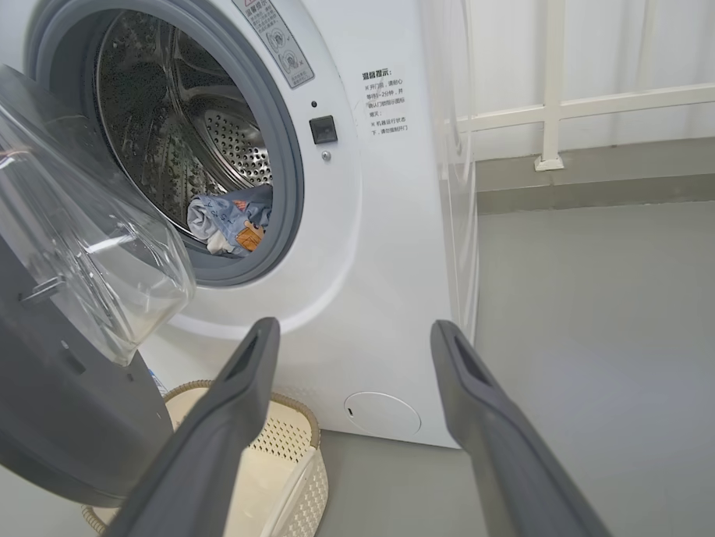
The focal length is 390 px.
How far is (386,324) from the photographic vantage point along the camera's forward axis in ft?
1.337

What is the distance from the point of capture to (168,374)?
60.7 cm

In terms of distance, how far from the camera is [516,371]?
621 mm

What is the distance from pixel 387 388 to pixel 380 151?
287mm

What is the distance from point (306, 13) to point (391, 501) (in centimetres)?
54.1

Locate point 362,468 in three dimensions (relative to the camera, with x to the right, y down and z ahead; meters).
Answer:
(0.007, 0.284, 0.535)

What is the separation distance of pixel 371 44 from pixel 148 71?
447 millimetres

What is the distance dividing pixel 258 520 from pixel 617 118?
4.178 feet

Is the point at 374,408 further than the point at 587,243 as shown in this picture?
No

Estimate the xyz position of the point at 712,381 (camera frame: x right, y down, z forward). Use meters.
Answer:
(0.498, 0.159, 0.532)

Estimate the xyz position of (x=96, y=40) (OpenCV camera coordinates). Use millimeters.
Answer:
(-279, -243, 383)

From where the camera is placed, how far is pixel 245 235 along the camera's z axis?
465 millimetres

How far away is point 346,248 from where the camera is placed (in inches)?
15.04

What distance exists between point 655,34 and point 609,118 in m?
0.223

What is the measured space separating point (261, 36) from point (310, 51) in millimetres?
43

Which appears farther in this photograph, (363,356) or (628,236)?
(628,236)

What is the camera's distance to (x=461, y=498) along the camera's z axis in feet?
1.555

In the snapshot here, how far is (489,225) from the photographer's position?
1.021m

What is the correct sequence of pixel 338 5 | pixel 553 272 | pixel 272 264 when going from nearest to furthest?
pixel 338 5 < pixel 272 264 < pixel 553 272

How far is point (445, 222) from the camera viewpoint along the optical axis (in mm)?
333

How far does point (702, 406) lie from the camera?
1.660ft

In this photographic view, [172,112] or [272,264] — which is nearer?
[272,264]

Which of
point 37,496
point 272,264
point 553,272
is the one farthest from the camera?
point 553,272
